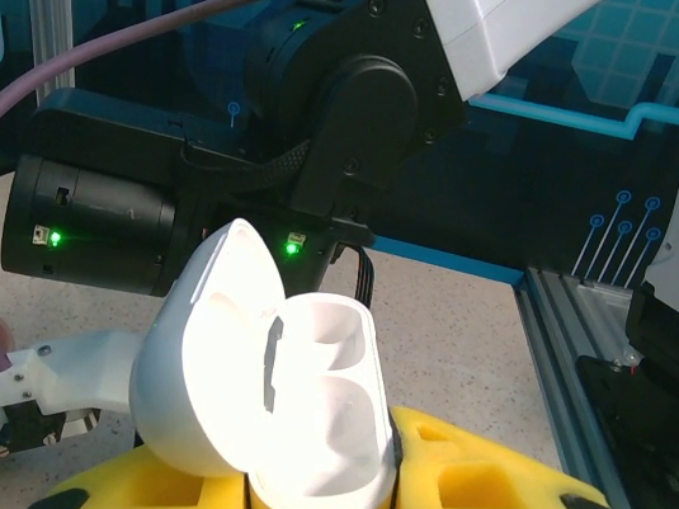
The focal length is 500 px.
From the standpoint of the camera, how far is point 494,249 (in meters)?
0.71

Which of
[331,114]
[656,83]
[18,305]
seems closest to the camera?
[331,114]

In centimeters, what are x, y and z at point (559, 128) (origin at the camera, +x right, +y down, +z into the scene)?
(27.6, -15.9, 63.6)

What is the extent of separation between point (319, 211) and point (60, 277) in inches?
3.76

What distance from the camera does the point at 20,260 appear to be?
161 mm

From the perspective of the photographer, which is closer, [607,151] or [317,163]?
[317,163]

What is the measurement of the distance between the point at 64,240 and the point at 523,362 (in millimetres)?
452

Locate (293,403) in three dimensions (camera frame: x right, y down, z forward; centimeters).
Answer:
(-0.7, 2.3, 7.6)

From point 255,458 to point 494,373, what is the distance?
0.45 metres

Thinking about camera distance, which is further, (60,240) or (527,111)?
(527,111)

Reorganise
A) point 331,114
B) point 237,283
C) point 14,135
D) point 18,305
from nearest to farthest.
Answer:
point 237,283 → point 331,114 → point 18,305 → point 14,135

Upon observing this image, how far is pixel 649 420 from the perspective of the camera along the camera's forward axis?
40.2 centimetres

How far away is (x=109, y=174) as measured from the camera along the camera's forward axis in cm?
16.6

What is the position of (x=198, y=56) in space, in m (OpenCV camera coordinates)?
(-0.195, -0.274, 0.673)

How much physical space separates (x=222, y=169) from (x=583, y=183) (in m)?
0.61

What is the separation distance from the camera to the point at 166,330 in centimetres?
6.3

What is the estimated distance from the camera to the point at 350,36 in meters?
0.16

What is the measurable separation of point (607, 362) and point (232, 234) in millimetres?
527

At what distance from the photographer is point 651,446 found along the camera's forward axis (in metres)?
0.40

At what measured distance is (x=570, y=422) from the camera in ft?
1.44

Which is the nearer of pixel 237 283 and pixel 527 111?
pixel 237 283

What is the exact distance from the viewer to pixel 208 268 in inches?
3.06

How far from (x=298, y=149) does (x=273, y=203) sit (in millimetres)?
30
